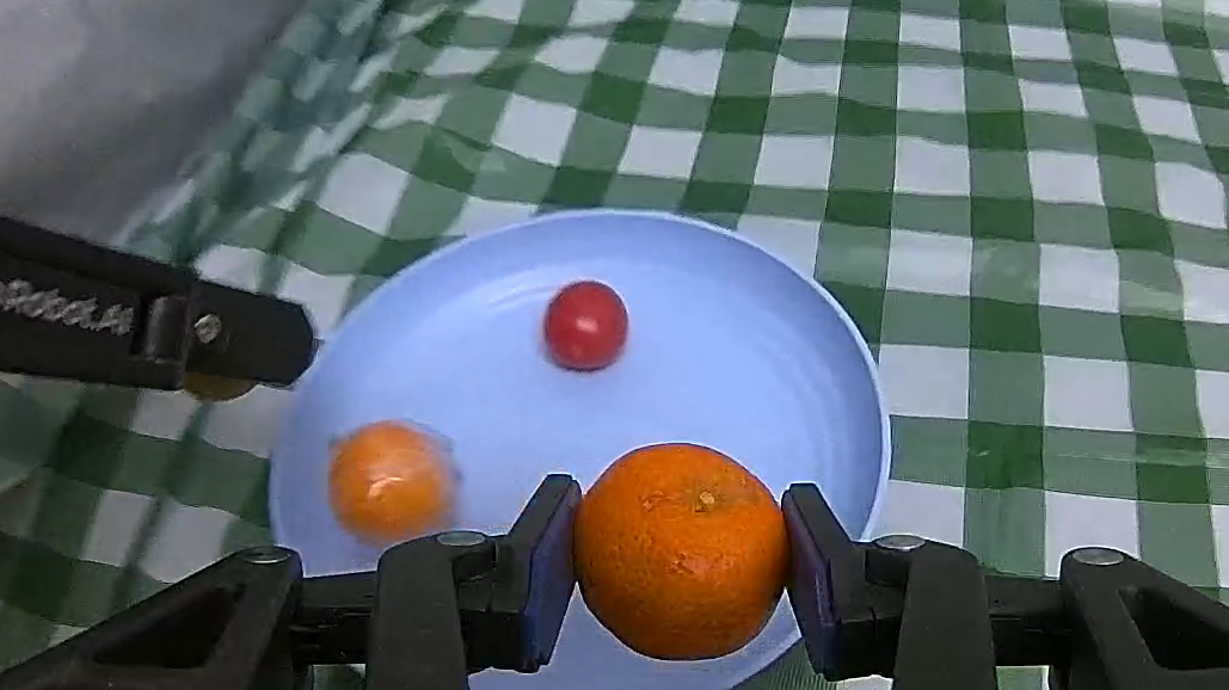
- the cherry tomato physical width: 3.1 cm
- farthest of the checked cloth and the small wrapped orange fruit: the checked cloth
